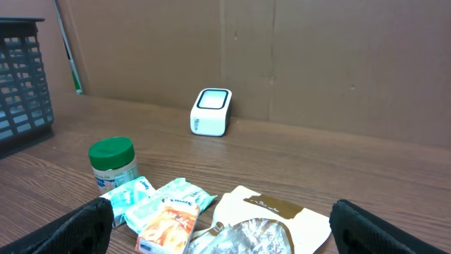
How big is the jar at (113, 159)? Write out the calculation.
Real span ≈ 8.0 cm
Opposite edges: (107, 138), (121, 184)
Span in the image = √((121 − 107)² + (184 − 138)²) = 48 px
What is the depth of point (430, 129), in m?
0.49
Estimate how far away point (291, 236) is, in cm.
27.6
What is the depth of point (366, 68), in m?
0.50
